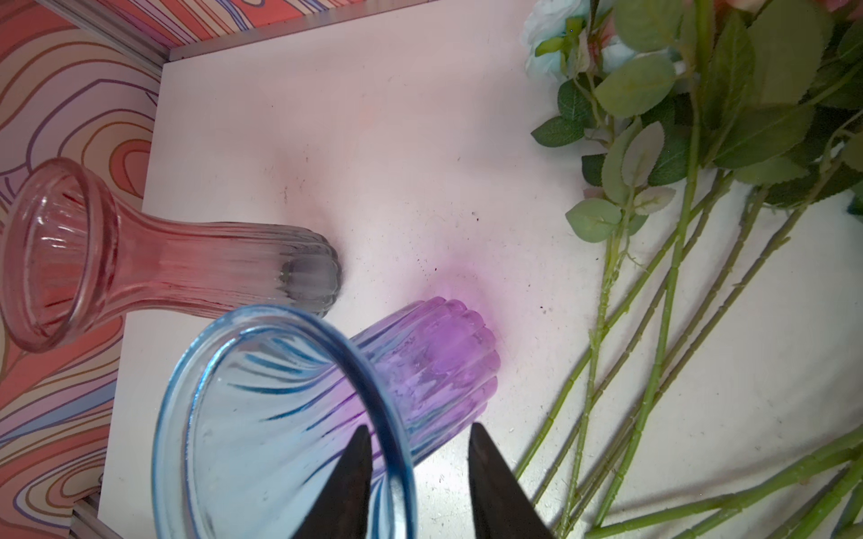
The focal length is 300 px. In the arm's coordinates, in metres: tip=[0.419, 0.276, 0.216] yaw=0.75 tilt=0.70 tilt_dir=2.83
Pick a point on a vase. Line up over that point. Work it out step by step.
Vase: pixel (97, 261)
Where the gripper would land: (410, 440)
Offset right in the picture ≈ -0.160 m
Offset up in the picture ≈ 0.062 m
Picture right, in the arm's axes = (cos(yaw), sin(yaw)) = (cos(0.75), sin(0.75)) = (0.732, 0.682)
Picture up, in the arm's axes = (-sin(yaw), cos(yaw)) = (-0.682, 0.732)
Move = offset right × picture right + offset up × picture up = -0.160 × (0.732, 0.682) + 0.062 × (-0.682, 0.732) = (-0.159, -0.064) m
Goal = tip + move = (0.419, 0.276) + (-0.159, -0.064) = (0.260, 0.212) m
Distance to move = √((-0.159)² + (-0.064)²) = 0.171 m
Already lined up (within 0.02 m)? 0.171 ≥ 0.02, so no
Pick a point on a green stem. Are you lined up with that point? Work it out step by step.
Green stem: pixel (726, 500)
Where the gripper would land: (410, 440)
Offset right in the picture ≈ 0.156 m
Offset up in the picture ≈ -0.086 m
Picture right, in the arm's axes = (cos(yaw), sin(yaw)) = (cos(0.75), sin(0.75)) = (0.732, 0.682)
Picture up, in the arm's axes = (-sin(yaw), cos(yaw)) = (-0.682, 0.732)
Move = offset right × picture right + offset up × picture up = 0.156 × (0.732, 0.682) + (-0.086) × (-0.682, 0.732) = (0.173, 0.043) m
Goal = tip + move = (0.419, 0.276) + (0.173, 0.043) = (0.592, 0.319) m
Distance to move = √(0.173² + 0.043²) = 0.178 m
Lined up (within 0.02 m)? 0.178 ≥ 0.02, so no
